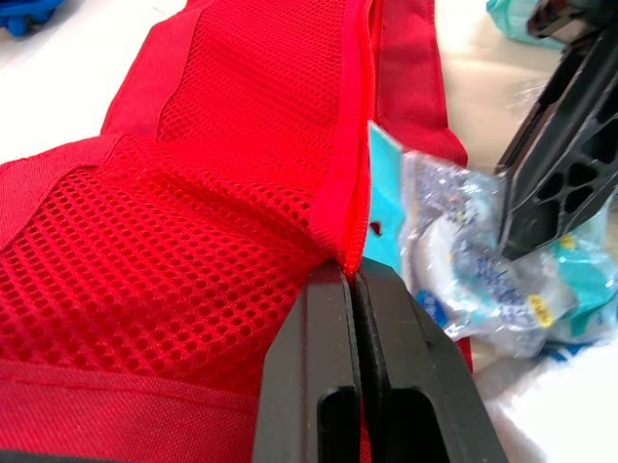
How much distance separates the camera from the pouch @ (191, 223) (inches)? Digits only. 4.6
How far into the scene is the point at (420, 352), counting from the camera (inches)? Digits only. 2.4
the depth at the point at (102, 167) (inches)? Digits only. 5.3
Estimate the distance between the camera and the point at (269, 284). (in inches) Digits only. 4.0
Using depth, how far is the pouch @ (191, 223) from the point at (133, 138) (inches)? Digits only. 2.4
